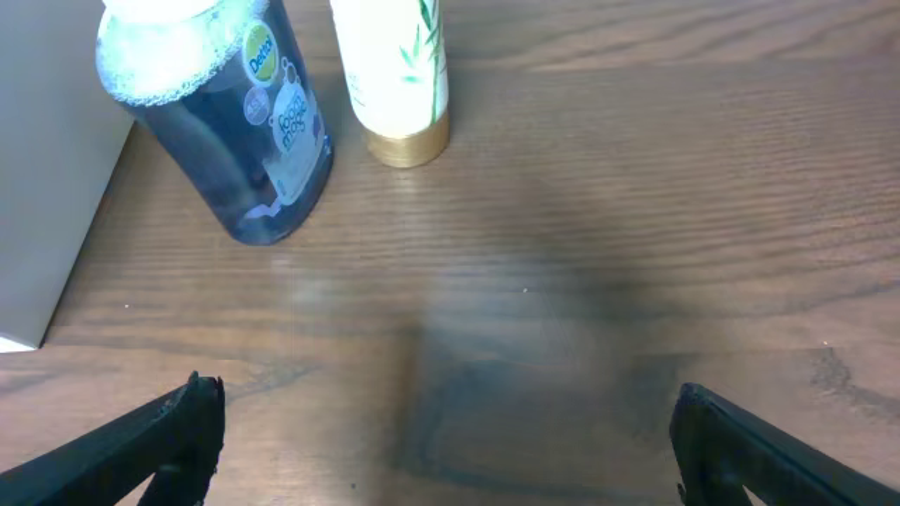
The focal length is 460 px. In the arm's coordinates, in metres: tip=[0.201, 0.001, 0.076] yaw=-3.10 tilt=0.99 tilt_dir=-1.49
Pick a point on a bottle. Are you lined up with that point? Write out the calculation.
Bottle: pixel (201, 69)
Going straight down, the gripper lands at: (462, 469)
Error right in the picture ≈ -0.082 m
Error up in the picture ≈ 0.109 m
Picture right, in the arm's axes = (cos(yaw), sin(yaw)) = (cos(-3.10), sin(-3.10)) = (-0.999, -0.042)
Picture up, in the arm's axes = (-sin(yaw), cos(yaw)) = (0.042, -0.999)
Move = error right · picture right + error up · picture up = -0.082 · (-0.999, -0.042) + 0.109 · (0.042, -0.999) = (0.086, -0.105) m
Goal = tip + move = (0.201, 0.001) + (0.086, -0.105) = (0.287, -0.104) m
Distance to move = √(0.086² + (-0.105)²) = 0.136 m
Lined up (within 0.02 m)? 0.136 ≥ 0.02, so no
